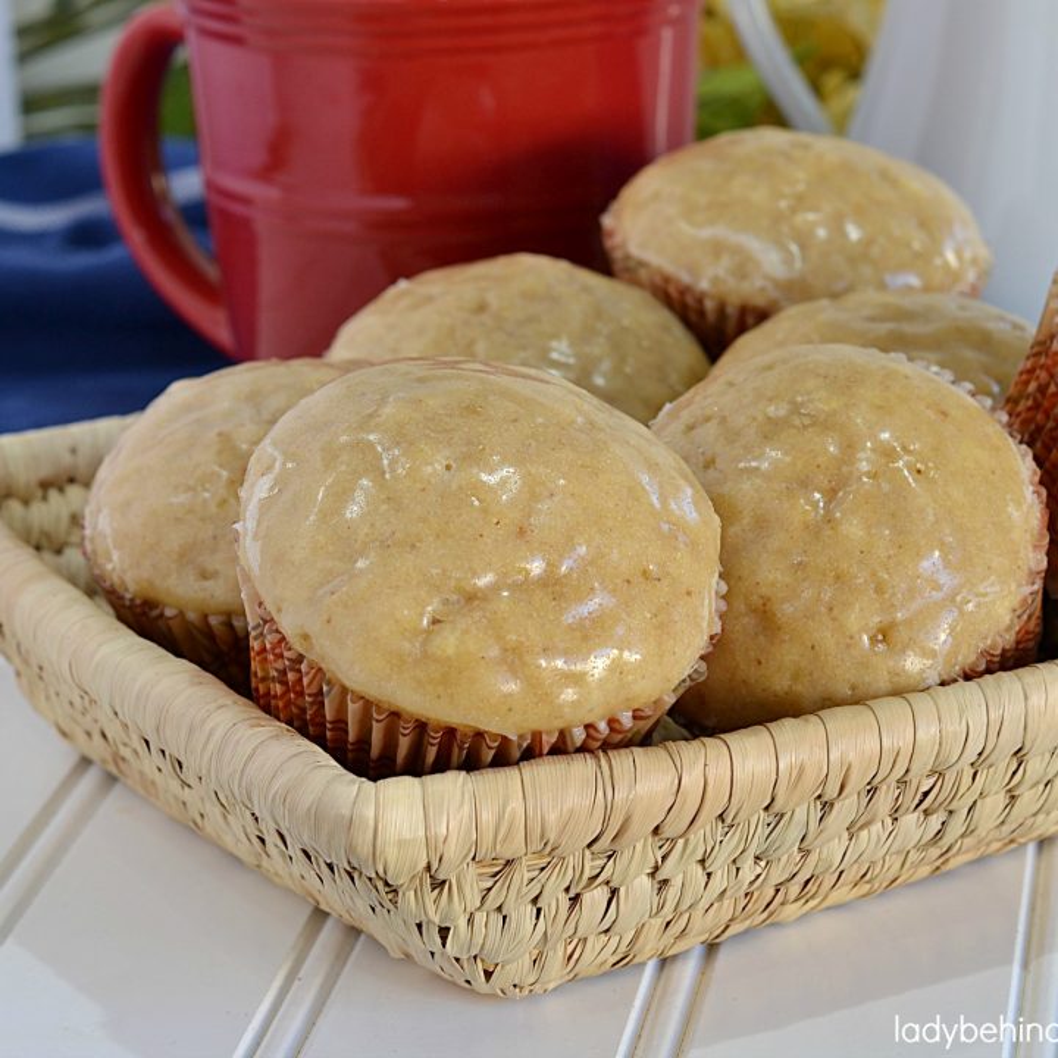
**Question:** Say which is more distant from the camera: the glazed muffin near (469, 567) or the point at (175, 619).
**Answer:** the point at (175, 619)

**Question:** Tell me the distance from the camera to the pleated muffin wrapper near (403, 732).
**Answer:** about 34.6 cm

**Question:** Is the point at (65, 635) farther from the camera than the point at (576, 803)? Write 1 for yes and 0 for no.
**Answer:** 1

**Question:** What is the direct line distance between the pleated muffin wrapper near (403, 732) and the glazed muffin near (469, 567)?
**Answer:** about 2.6 cm

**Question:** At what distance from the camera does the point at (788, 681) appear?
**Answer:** about 37.1 cm

